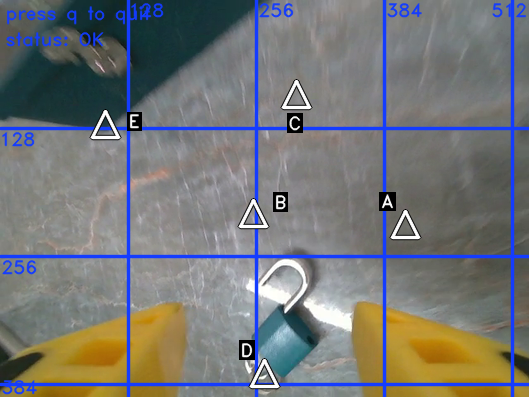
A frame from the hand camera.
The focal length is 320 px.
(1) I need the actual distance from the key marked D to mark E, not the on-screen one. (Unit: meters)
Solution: About 0.190 m.
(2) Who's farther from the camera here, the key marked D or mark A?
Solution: The key marked D is deeper.
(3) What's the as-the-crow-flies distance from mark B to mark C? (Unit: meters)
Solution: About 0.062 m apart.
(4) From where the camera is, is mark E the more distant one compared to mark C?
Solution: Yes
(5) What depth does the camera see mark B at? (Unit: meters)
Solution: The camera is 0.168 m from mark B.
